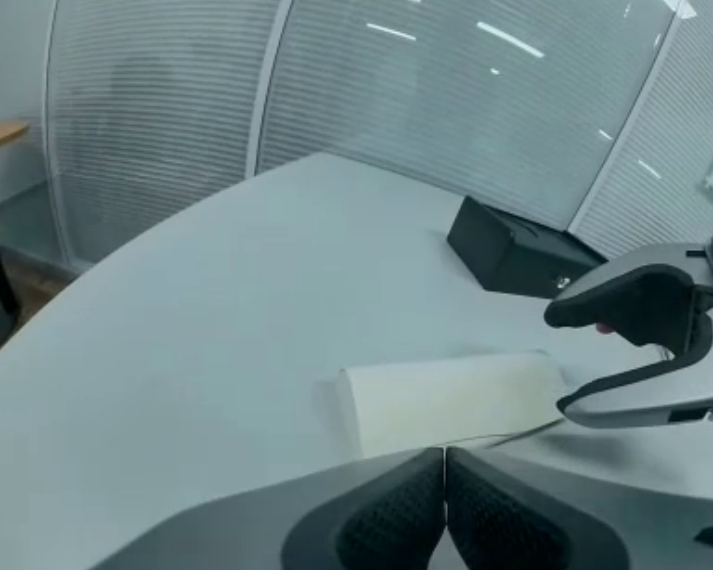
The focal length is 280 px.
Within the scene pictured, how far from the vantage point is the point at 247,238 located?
12.83 inches

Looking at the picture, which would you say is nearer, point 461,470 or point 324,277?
point 461,470

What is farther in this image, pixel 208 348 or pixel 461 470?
pixel 208 348

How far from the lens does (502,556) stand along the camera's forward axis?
0.173 ft

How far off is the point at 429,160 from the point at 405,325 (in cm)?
75.0

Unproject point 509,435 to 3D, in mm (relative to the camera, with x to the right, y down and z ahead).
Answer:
(94, 99, 147)

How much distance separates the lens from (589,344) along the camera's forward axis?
268 millimetres

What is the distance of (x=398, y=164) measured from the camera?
85.9 centimetres

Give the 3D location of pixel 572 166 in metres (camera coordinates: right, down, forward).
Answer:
(0.696, -0.434, 0.731)

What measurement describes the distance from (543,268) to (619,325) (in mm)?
179

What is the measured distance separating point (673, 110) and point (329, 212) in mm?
1255

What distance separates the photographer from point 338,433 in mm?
154

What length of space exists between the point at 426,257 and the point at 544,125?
747 mm

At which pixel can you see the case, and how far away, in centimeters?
[446,400], 15.5 centimeters

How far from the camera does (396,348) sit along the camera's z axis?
220mm

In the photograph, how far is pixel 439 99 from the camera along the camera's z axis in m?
0.739

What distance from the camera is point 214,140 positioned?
921mm

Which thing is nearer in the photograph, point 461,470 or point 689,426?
point 461,470
